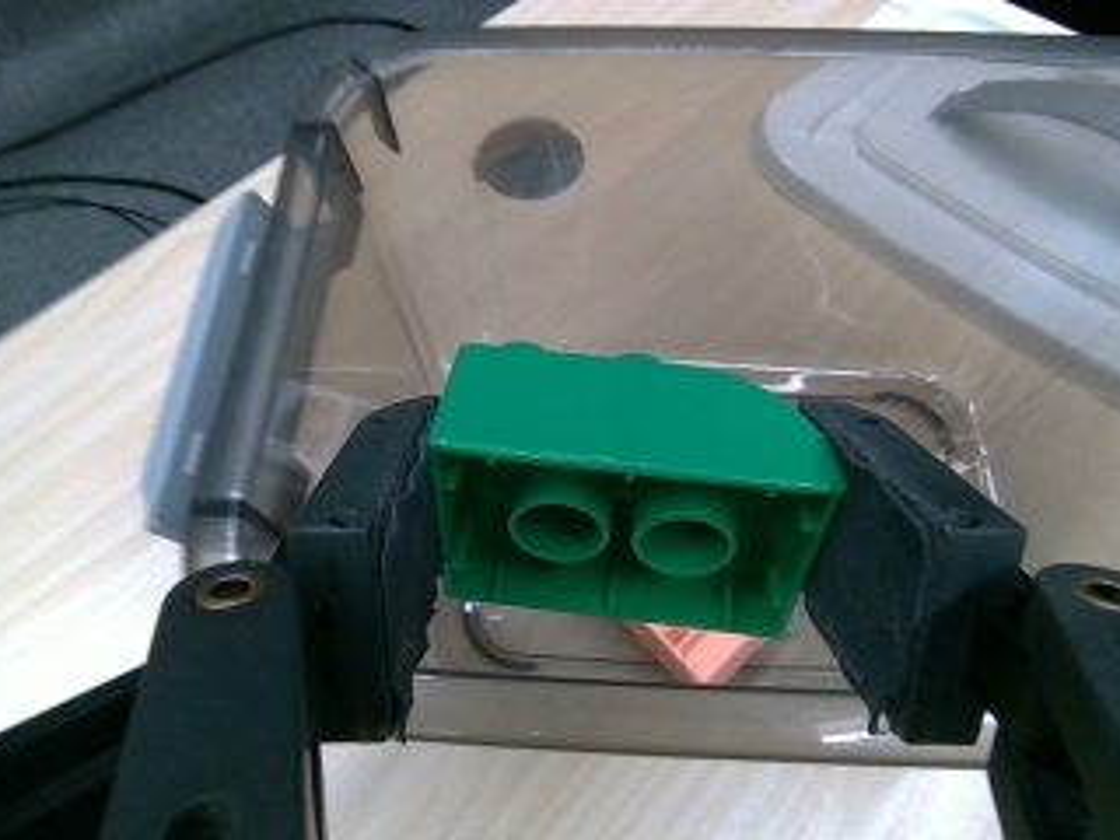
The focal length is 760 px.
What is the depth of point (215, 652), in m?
0.060
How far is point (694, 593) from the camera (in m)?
0.102
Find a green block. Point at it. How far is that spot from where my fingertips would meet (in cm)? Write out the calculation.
Where the fingertips would meet: at (616, 470), depth: about 11.4 cm
Green block: at (642, 484), depth: about 9.4 cm
Ahead = object depth - fingertip depth = 9.4 - 11.4 = -2.0 cm
Right of the fingertips: about 0.2 cm
Down from the fingertips: about 0.1 cm
Distance = sqrt(ahead^2 + right^2 + down^2) = sqrt((-2.0)^2 + 0.2^2 + 0.1^2) = 2.0 cm
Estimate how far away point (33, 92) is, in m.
1.300
